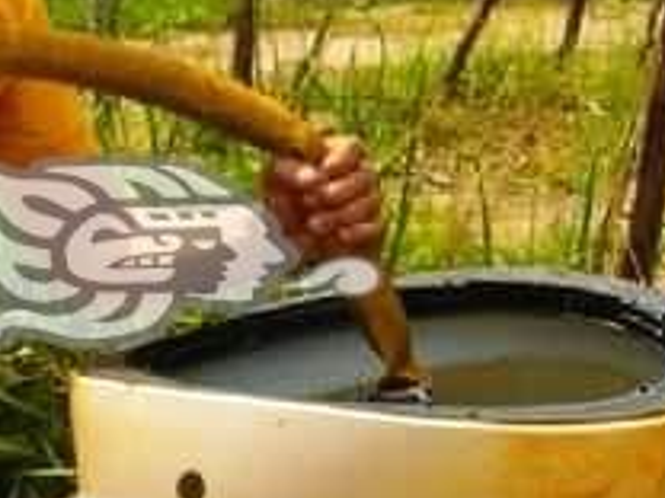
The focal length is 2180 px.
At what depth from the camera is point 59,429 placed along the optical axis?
10.6 feet

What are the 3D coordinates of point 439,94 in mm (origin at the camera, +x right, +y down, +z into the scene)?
(223, -323, 4529)

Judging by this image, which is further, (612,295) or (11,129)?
(11,129)

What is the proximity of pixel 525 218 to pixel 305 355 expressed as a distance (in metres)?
3.49

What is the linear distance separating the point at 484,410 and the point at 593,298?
272 mm

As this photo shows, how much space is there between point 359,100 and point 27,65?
3200mm

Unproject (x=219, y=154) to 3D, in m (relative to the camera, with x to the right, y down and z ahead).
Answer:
(-0.20, -0.16, 3.76)

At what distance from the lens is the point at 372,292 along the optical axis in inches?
50.5

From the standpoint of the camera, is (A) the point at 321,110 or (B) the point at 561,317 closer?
(B) the point at 561,317

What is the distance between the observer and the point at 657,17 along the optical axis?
152 inches

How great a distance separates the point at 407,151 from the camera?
3462mm

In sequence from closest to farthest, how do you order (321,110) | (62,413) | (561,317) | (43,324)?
(43,324), (561,317), (62,413), (321,110)

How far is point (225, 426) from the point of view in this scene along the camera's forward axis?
1.16 m

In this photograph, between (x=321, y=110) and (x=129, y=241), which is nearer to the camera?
(x=129, y=241)

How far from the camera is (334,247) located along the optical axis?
134 centimetres

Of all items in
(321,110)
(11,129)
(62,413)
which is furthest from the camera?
(321,110)

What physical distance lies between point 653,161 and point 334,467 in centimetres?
240

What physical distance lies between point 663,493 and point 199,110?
0.33 m

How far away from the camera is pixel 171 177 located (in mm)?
1312

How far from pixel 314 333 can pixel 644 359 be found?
22 cm

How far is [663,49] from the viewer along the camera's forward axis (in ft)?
11.3

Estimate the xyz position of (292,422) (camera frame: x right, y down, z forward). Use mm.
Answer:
(-21, 90, 1138)

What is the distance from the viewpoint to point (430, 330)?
57.4 inches
